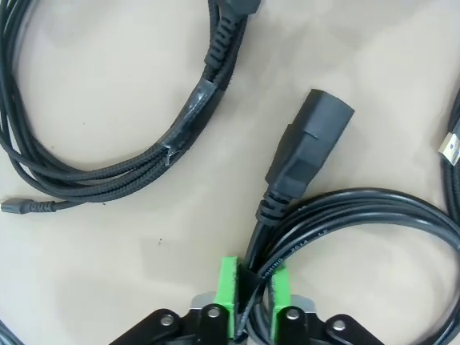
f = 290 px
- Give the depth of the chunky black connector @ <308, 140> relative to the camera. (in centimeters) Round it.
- Somewhere near 11 centimeters.
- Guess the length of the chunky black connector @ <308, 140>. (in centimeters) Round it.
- Around 4 centimeters long.
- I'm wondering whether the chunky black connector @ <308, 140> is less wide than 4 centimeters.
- yes
